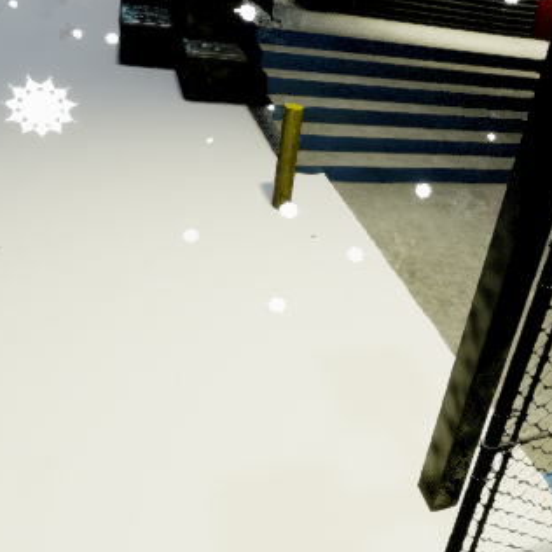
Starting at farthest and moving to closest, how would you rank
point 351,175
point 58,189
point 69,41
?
point 69,41 > point 351,175 > point 58,189

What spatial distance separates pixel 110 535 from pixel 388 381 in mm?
1924

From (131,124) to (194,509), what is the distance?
590 cm

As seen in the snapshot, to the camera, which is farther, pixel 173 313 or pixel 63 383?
pixel 173 313

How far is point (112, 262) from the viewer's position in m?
5.08

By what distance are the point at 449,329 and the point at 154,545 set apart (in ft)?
9.44

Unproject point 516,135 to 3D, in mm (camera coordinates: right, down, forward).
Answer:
(3992, -2319, 8572)

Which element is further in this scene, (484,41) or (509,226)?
(484,41)

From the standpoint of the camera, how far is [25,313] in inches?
176

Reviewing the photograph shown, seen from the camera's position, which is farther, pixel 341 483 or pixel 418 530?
pixel 341 483

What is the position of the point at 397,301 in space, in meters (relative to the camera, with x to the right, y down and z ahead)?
(1.09, 0.21, 4.95)

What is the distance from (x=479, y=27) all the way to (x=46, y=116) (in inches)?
492

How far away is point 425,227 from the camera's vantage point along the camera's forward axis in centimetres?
648

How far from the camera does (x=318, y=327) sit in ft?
15.0

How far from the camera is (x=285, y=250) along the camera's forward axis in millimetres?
5506

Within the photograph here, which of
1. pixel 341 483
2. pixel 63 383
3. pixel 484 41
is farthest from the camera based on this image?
pixel 484 41

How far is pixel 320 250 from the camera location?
5.57m

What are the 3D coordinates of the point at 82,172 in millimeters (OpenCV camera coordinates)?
(-2085, -1197, 6486)

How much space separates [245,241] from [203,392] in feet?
6.40

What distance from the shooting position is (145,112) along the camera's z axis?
27.6 ft

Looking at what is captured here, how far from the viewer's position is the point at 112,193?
6.14 m

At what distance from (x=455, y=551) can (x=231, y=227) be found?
366cm

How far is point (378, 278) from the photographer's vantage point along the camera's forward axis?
17.2 ft
